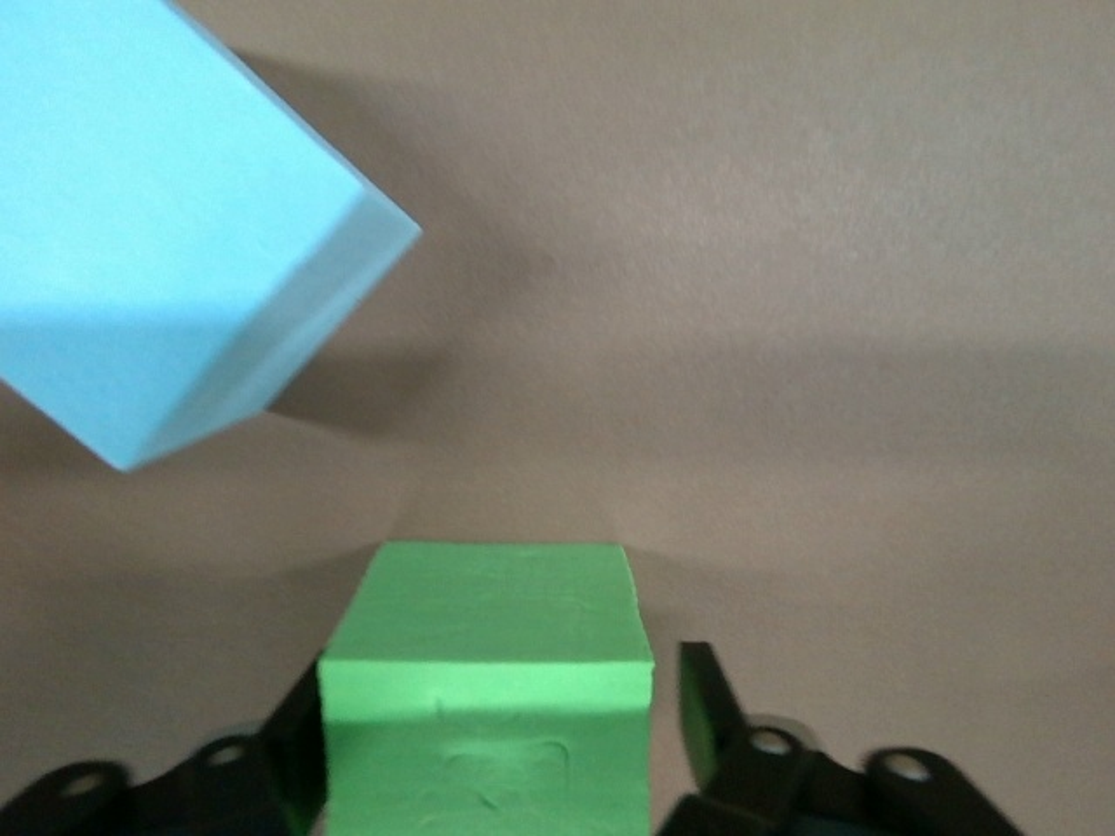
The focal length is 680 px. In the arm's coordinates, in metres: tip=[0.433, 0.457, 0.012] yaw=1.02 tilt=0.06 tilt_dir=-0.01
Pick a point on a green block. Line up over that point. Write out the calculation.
Green block: pixel (490, 695)
Spot straight below the gripper: (517, 666)
Error right in the image: about -0.003 m
Error up in the image: about 0.019 m (measured in the arm's xy plane; from this camera angle, the point appears below the landing spot)
Image right, in the arm's axes = (cos(yaw), sin(yaw)) = (cos(1.02), sin(1.02)) = (0.523, 0.852)
Image up, in the arm's axes = (-sin(yaw), cos(yaw)) = (-0.852, 0.523)
Move = error right * image right + error up * image up = -0.003 * (0.523, 0.852) + 0.019 * (-0.852, 0.523) = (-0.018, 0.007) m
Target = tip + move = (0.433, 0.457) + (-0.018, 0.007) = (0.415, 0.464) m
Distance to move = sqrt((-0.018)^2 + 0.007^2) = 0.019 m
Lined up already (within 0.02 m)? 0.019 < 0.02, so yes
